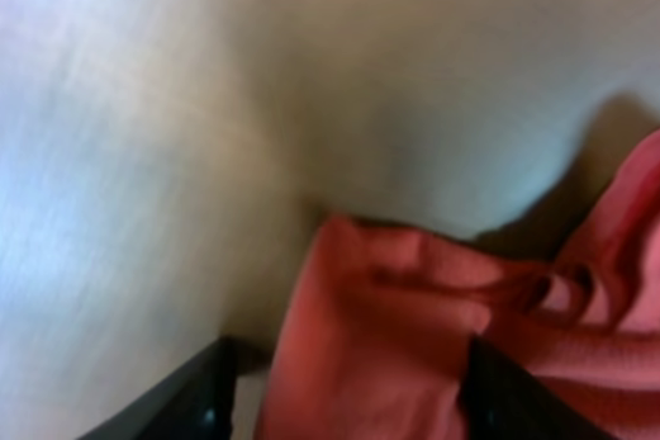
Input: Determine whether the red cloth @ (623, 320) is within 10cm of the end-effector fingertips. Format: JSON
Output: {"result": true}
